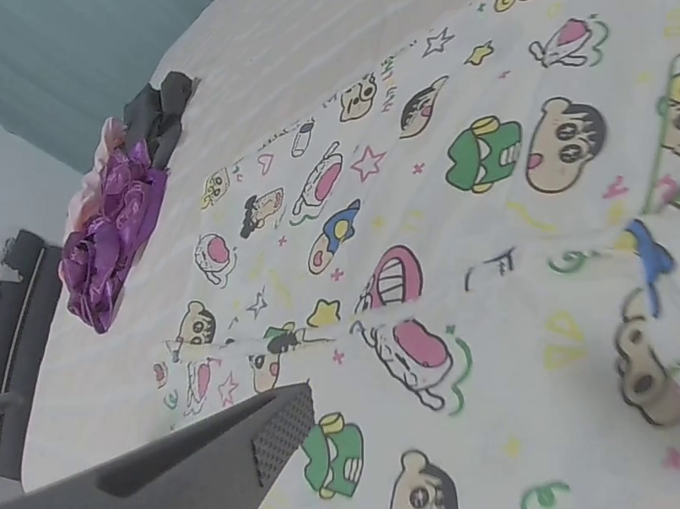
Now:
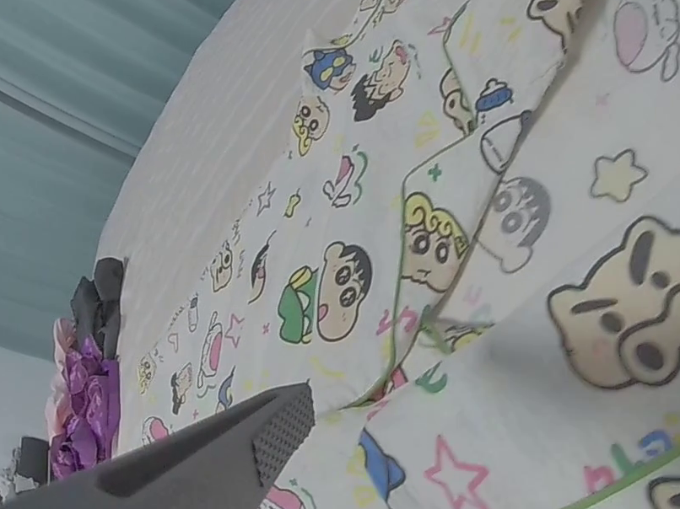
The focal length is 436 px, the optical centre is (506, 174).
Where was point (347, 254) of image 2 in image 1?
[574, 112]
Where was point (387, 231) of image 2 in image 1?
[633, 101]
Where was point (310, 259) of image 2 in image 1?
[506, 110]
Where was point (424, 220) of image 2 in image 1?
out of view
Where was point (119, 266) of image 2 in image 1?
[189, 83]
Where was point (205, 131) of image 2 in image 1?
out of view
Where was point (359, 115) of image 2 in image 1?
out of view
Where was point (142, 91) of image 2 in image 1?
out of view
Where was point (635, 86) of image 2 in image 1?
out of view
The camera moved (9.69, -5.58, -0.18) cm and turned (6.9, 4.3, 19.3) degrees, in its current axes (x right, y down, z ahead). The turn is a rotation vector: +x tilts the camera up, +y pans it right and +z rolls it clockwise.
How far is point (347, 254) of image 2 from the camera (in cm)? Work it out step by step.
Same point in image 1: (574, 112)
Lens distortion: too large to triangulate
Depth ≈ 22.8 cm
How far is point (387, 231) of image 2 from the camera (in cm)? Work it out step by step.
Same point in image 1: (633, 101)
Lens distortion: small
Corrected for the turn = (633, 101) rotated by (-6.9, -4.3, -19.3) degrees = (575, 123)
Shift in x = 575 - 387 = 188 px
Pixels from centre = 575 - 506 = 69 px
Depth = (focal length · move right - pixels from centre · move ahead) / shift = (436 · 9.69 - 69 · (-0.18)) / 188 = (4224.84 - (-12.42)) / 188 = 4237.26 / 188 = 22.5 cm
